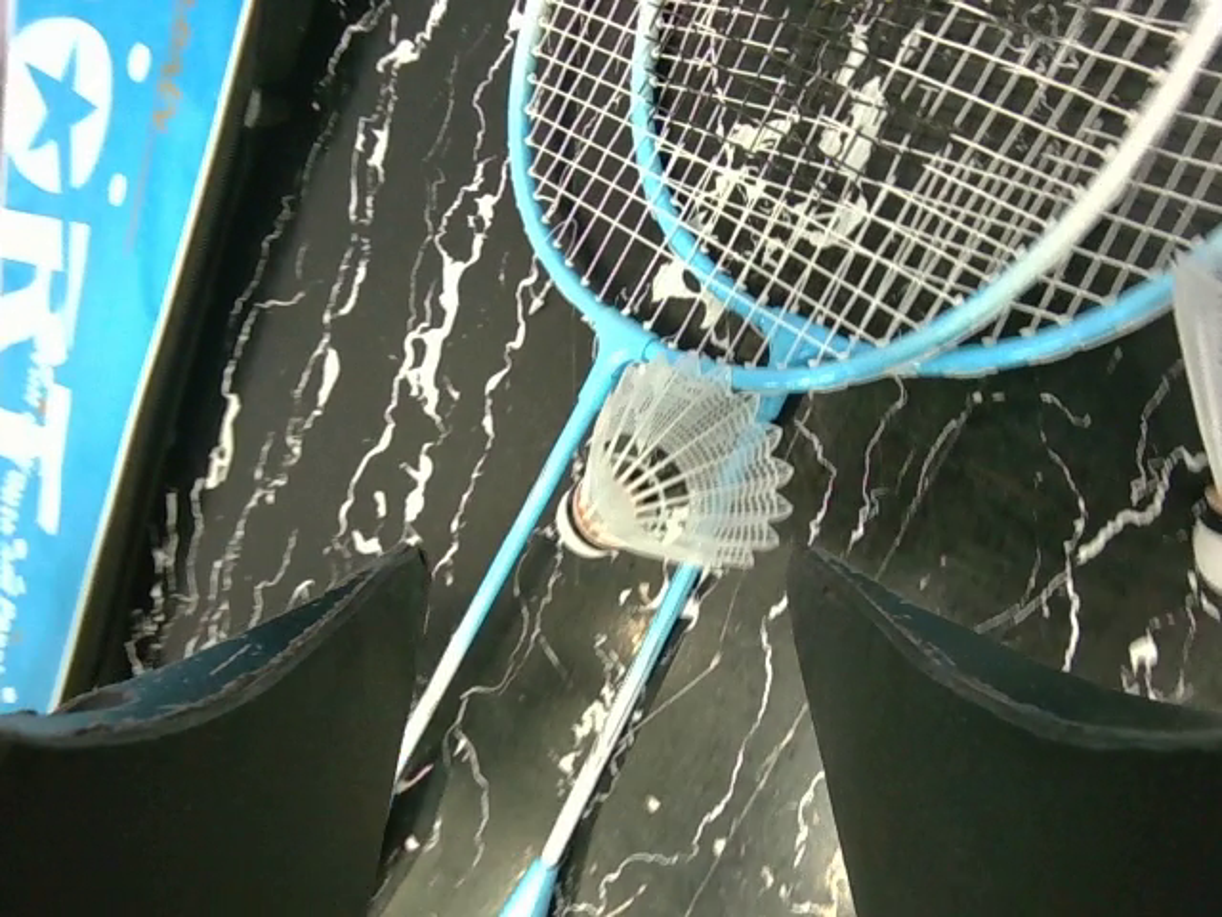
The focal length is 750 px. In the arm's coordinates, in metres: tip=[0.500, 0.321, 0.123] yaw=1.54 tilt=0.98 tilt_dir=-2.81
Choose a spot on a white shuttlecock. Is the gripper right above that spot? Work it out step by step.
White shuttlecock: at (680, 482)
Going straight down, the gripper lands at: (724, 539)
Error right in the image ≈ -0.011 m
Error up in the image ≈ 0.016 m
Image right, in the arm's axes = (cos(yaw), sin(yaw)) = (cos(1.54), sin(1.54)) = (0.031, 1.000)
Image up, in the arm's axes = (-sin(yaw), cos(yaw)) = (-1.000, 0.031)
Move = error right × image right + error up × image up = -0.011 × (0.031, 1.000) + 0.016 × (-1.000, 0.031) = (-0.016, -0.011) m
Goal = tip + move = (0.500, 0.321) + (-0.016, -0.011) = (0.484, 0.310) m
Length of the move = √((-0.016)² + (-0.011)²) = 0.019 m
Lined up (within 0.02 m)? 0.019 < 0.02, so yes
